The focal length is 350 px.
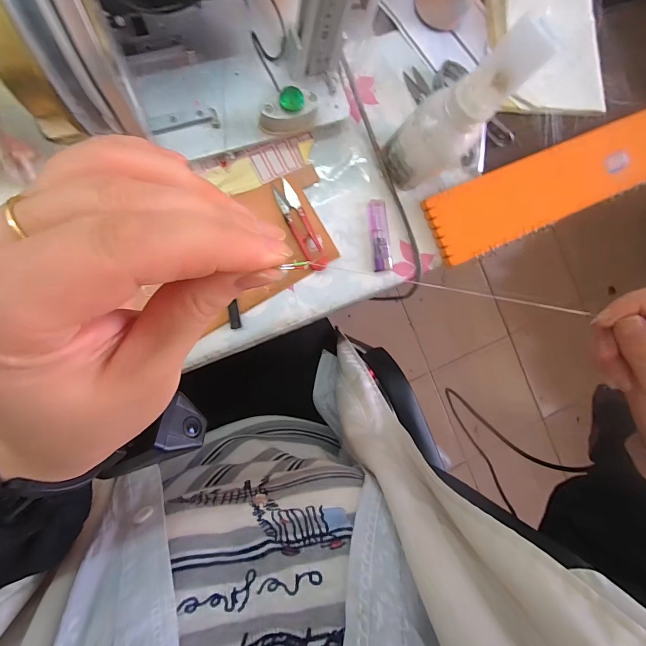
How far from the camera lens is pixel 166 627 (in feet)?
0.575

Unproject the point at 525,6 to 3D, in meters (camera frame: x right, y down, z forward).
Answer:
(0.230, -0.361, 0.397)

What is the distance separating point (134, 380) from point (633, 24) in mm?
2029

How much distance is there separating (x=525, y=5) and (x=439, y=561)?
0.555 metres

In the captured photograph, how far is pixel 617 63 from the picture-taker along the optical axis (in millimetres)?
1407

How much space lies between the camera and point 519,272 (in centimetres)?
131.7

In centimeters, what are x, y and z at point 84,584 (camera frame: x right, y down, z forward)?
(-13.0, 14.2, 19.4)

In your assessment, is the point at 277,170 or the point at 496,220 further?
the point at 496,220

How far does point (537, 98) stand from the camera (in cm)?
41.3

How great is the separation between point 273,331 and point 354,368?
0.114 m

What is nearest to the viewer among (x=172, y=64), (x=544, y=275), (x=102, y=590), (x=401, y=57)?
(x=102, y=590)

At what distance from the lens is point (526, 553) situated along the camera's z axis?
0.623 feet

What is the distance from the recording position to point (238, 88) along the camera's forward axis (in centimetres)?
34.2

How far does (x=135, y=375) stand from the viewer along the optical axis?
0.111 m

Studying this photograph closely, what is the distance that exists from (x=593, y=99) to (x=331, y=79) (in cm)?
33.2

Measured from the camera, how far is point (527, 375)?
118.0cm

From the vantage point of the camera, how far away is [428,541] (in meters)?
0.208

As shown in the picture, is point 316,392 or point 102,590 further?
point 316,392

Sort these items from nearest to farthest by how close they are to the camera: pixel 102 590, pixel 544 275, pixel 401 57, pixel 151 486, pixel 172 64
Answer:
pixel 102 590 < pixel 151 486 < pixel 172 64 < pixel 401 57 < pixel 544 275

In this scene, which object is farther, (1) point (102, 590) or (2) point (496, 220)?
(2) point (496, 220)

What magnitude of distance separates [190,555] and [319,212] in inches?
12.31

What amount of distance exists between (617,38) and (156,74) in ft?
6.123

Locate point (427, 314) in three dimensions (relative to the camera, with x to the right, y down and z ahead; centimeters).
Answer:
(32.3, -3.0, 111.3)
